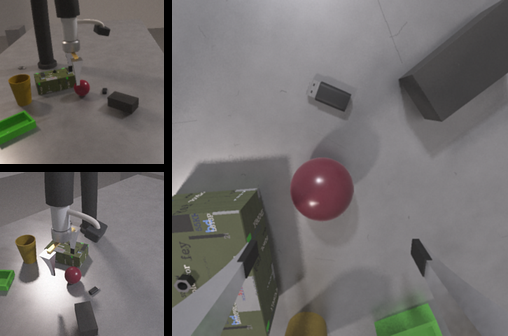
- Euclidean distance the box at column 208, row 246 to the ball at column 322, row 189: 4.4 in
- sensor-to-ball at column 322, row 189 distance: 6.5 in
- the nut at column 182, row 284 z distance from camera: 7.4 in
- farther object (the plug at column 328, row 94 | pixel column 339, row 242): pixel column 339, row 242
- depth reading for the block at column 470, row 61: 6.5 in
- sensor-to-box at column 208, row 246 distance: 7.1 in
